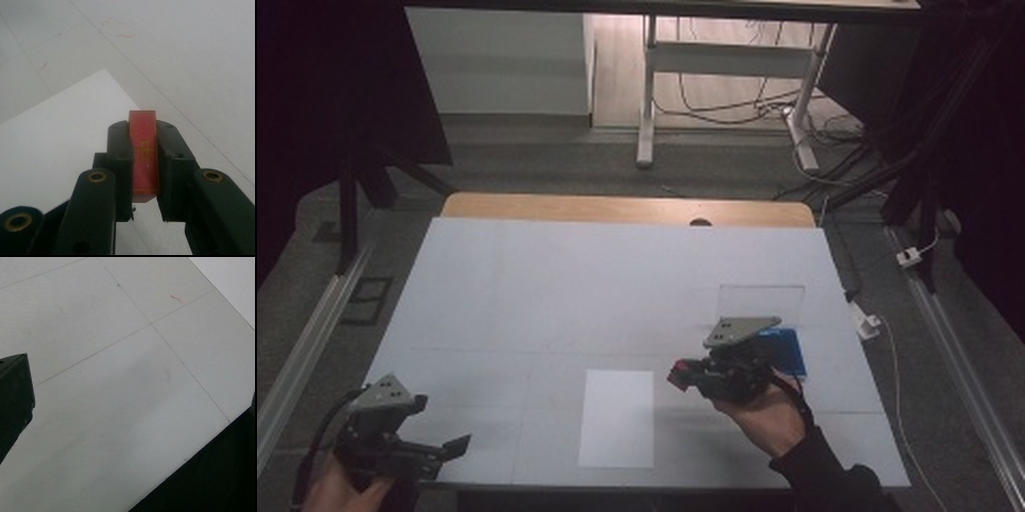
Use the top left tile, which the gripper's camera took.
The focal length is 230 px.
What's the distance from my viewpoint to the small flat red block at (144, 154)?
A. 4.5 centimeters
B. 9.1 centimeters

B

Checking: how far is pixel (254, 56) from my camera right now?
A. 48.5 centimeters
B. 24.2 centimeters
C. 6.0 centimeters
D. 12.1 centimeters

B

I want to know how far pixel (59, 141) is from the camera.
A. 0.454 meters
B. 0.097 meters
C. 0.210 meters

C

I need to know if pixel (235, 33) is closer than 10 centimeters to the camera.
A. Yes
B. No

B

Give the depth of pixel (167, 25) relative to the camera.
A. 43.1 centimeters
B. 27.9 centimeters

B

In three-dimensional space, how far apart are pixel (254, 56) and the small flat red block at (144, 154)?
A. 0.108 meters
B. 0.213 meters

B

